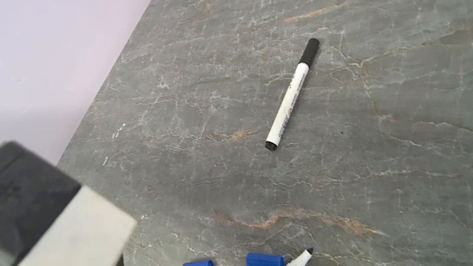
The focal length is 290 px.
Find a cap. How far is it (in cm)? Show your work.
Location: (260, 261)
Edge pixels: (245, 260), (284, 264)
Span in the image = √((284 - 245)² + (264 - 260)²) = 39 px
Actual span ≈ 3.6 cm
Distance from the camera = focal length × actual span / span in the image = 290 × 3.6 / 39 = 26.8 cm
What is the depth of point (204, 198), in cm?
36.0
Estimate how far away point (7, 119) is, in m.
0.582
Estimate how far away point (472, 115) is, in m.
0.237
